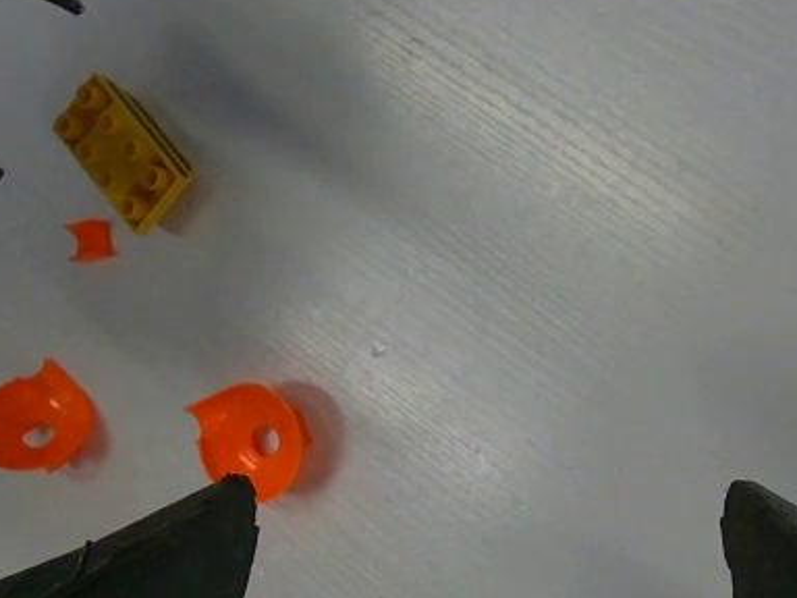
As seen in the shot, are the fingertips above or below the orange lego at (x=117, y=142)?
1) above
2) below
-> 2
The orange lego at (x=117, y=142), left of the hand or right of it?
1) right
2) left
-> 2
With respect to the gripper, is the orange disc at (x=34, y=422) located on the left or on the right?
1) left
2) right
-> 1
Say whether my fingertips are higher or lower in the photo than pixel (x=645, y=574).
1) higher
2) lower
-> 1
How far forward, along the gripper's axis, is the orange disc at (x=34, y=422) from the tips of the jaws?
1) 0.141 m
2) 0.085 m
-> 1
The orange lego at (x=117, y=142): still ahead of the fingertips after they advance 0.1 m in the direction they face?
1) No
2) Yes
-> 2
